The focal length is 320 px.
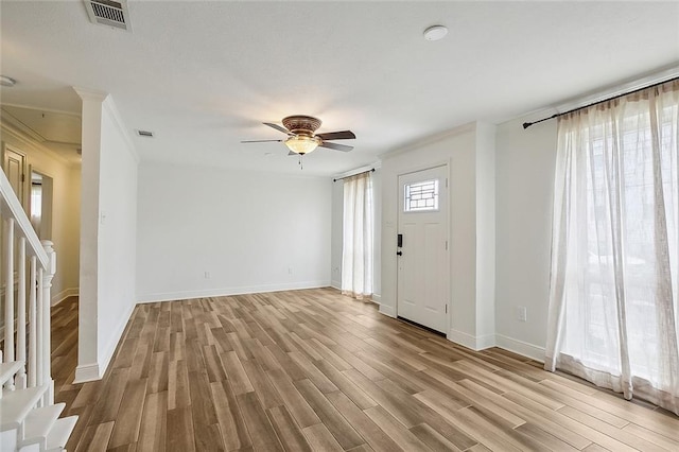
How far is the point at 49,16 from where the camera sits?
1.75m

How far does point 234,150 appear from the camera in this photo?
15.3 feet

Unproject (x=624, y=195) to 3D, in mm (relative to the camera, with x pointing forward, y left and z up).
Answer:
(2510, -2268, 241)

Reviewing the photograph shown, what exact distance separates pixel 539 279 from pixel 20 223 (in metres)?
3.95

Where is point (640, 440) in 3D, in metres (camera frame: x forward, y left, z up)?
(1.92, -1.84, -1.31)

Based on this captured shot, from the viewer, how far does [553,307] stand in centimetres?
293

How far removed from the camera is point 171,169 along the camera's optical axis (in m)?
5.66

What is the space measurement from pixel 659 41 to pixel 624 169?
3.05 feet

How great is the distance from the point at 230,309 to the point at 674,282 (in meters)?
5.07

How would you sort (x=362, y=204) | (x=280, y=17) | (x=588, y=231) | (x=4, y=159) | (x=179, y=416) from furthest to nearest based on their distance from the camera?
(x=362, y=204), (x=4, y=159), (x=588, y=231), (x=179, y=416), (x=280, y=17)

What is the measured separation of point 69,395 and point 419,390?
8.88ft

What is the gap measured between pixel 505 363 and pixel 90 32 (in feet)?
13.6

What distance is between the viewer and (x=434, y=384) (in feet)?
8.57

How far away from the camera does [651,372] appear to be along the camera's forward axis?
2.36 metres

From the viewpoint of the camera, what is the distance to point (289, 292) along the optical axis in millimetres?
6406

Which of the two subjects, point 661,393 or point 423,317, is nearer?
point 661,393

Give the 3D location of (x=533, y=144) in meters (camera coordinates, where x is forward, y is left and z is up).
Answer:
(3.22, -1.98, 0.83)

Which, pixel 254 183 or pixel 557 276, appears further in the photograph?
pixel 254 183

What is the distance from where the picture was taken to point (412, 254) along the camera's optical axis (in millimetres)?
4391

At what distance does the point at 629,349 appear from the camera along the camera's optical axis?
2457 millimetres

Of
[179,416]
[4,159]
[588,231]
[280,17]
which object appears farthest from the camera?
[4,159]

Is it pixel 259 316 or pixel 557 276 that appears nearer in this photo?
pixel 557 276

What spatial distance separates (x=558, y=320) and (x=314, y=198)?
503cm
